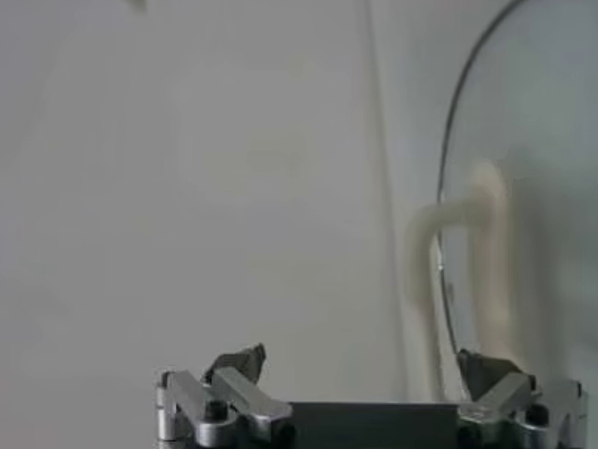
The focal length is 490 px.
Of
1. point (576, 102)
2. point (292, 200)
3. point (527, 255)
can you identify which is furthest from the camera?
point (292, 200)

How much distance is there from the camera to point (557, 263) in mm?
222

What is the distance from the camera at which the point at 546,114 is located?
0.706 feet

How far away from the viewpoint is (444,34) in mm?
326

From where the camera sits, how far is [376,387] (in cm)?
56.9

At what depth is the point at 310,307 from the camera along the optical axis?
1.833 ft

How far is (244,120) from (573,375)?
0.414m

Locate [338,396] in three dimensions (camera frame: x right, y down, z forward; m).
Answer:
(0.047, 0.203, 0.569)

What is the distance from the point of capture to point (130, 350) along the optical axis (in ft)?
1.835

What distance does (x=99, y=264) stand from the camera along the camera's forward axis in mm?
550

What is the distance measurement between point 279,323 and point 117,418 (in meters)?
0.212

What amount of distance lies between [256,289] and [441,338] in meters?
0.227

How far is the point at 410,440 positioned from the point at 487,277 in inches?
4.18

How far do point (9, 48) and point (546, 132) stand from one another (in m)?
0.531

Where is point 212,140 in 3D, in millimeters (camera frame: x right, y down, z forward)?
(-92, -91, 541)

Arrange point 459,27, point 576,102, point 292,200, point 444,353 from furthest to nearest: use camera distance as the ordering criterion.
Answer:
1. point 292,200
2. point 444,353
3. point 459,27
4. point 576,102

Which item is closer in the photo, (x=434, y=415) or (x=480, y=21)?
(x=434, y=415)

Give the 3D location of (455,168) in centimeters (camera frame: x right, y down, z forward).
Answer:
(10.8, -3.9, 32.8)

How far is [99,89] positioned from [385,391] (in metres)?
0.463

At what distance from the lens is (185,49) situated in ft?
1.746

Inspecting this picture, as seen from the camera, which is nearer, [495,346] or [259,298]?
[495,346]

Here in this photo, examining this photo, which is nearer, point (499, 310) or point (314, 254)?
point (499, 310)

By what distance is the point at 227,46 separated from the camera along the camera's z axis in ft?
1.747
